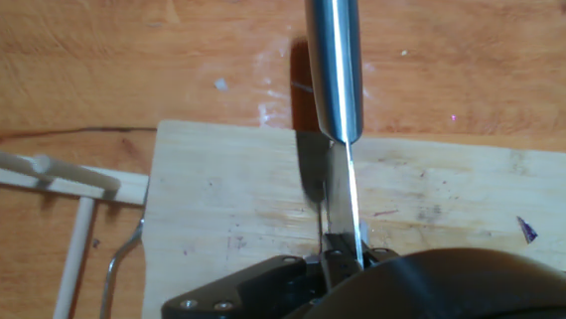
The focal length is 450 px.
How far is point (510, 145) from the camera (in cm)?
31.2
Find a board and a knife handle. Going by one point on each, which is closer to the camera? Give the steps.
Board: pixel (448, 193), depth ~ 28.9 cm
Knife handle: pixel (344, 50), depth ~ 18.2 cm
Compare the depths: 18.2 < 28.9
Answer: knife handle
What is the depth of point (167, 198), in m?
0.290
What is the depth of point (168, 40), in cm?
33.3
